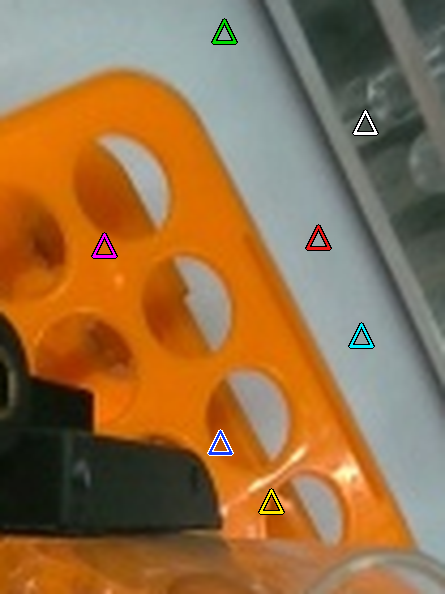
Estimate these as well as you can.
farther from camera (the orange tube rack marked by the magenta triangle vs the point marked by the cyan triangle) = point marked by the cyan triangle
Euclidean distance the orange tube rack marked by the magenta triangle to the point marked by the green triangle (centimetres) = 10
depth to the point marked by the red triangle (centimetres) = 24
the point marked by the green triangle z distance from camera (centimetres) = 24
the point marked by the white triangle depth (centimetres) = 24
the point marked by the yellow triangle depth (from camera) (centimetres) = 17
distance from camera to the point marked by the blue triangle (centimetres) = 16
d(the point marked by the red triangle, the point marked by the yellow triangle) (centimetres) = 9
